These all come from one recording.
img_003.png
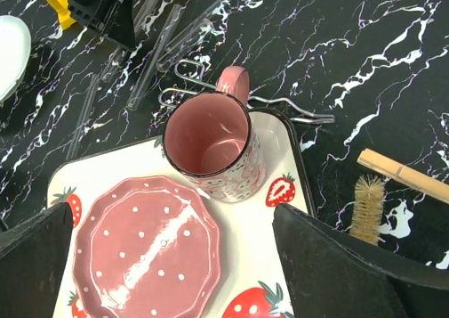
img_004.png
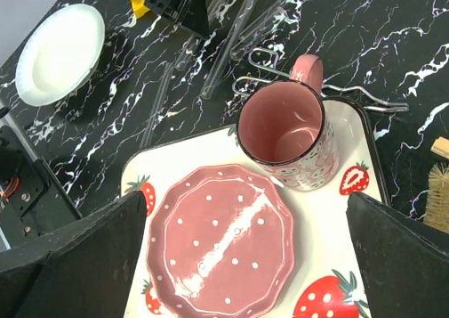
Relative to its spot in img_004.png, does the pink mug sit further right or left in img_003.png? left
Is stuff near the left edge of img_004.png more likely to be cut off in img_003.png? yes
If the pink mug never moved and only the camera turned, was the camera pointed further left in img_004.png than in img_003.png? yes
